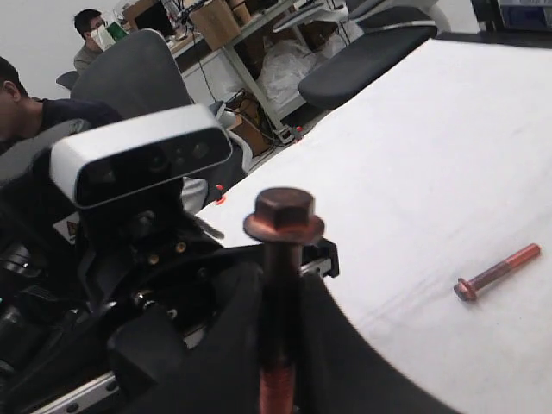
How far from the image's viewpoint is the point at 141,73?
4.815 ft

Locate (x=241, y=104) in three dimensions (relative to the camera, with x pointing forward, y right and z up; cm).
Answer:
(239.4, -21.7, 46.7)

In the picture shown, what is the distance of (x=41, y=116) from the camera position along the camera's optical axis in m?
1.273

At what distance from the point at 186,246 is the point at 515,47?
55.6cm

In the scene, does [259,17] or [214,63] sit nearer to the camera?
[259,17]

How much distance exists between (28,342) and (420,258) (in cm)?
35.9

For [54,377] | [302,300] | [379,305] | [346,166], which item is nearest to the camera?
[302,300]

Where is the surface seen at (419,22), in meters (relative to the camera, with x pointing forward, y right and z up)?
(1.500, 0.490, 0.579)

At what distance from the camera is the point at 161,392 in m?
0.066

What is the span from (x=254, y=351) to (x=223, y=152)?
0.104m

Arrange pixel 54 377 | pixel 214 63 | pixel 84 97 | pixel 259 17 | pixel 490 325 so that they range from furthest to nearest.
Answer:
pixel 214 63, pixel 259 17, pixel 84 97, pixel 490 325, pixel 54 377

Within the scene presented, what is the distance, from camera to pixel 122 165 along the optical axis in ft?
0.500

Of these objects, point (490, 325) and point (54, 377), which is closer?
point (54, 377)

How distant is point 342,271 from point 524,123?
0.793 ft

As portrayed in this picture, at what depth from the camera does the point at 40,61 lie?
121.92 inches

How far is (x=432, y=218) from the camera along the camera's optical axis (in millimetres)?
410

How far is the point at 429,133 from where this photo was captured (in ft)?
1.691

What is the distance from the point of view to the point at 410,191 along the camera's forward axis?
45.6 centimetres

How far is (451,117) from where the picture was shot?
516 mm

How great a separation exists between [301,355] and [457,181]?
0.381m

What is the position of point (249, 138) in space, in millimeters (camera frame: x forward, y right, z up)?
(2319, -168, 268)

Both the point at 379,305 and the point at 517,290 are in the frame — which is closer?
the point at 517,290
